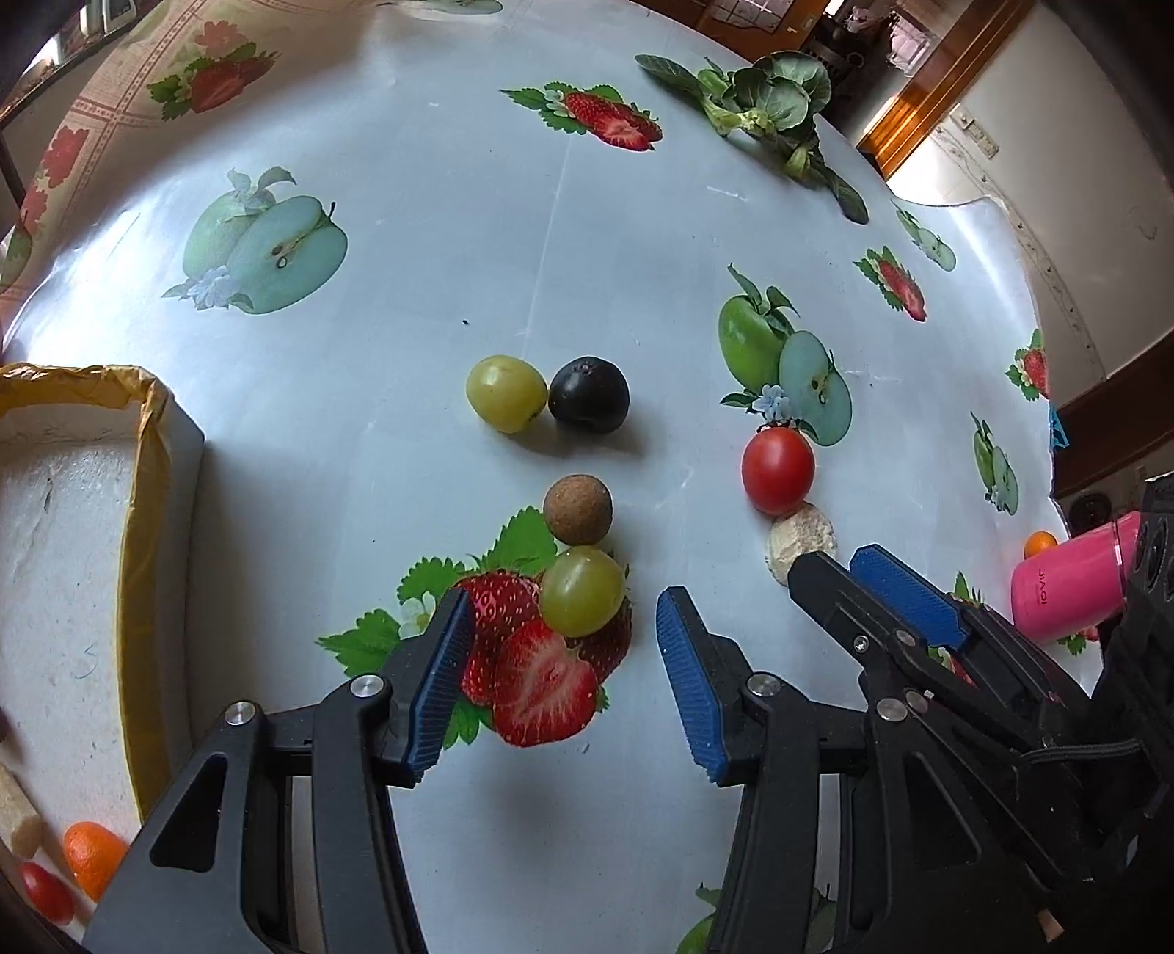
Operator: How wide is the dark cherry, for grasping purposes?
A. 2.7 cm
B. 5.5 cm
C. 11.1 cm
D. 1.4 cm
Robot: A
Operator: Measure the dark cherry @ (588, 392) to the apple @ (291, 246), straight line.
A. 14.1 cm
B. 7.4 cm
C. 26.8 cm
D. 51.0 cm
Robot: A
